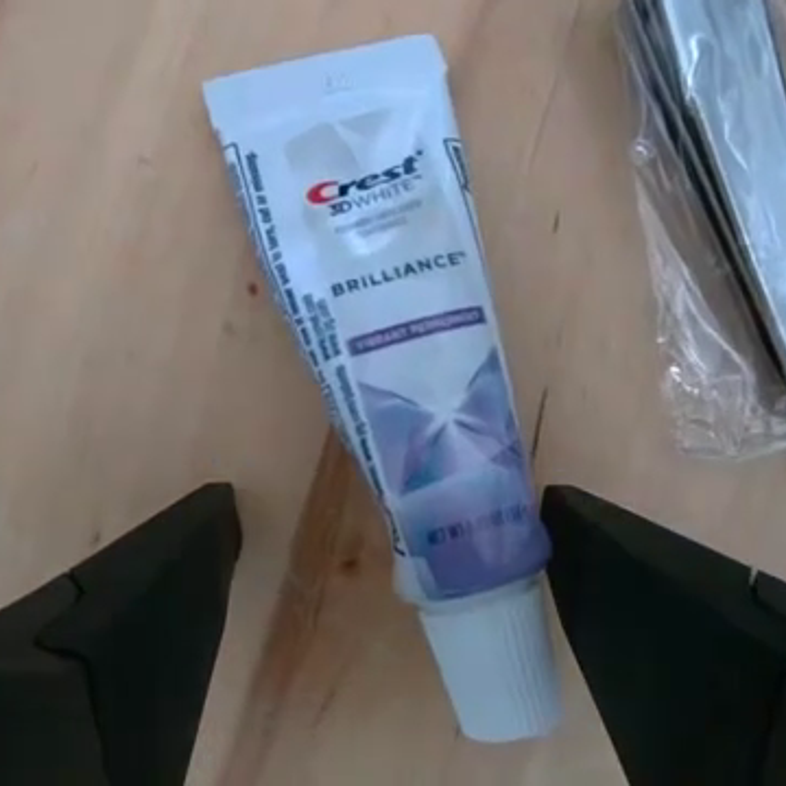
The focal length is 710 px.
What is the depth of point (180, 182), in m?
0.11
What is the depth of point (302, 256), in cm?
9.7
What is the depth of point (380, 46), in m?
0.10
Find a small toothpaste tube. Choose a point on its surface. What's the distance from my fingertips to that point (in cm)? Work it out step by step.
Where the fingertips would meet: pixel (392, 523), depth ≈ 11.0 cm
Small toothpaste tube: pixel (398, 415), depth ≈ 9.4 cm
Forward = object depth − fingertip depth = 9.4 − 11.0 = -1.6 cm
Right of the fingertips ≈ -0.1 cm
Down from the fingertips ≈ -1.7 cm
Distance = √(forward² + right² + down²) = √((-1.6)² + (-0.1)² + (-1.7)²) = 2.3 cm
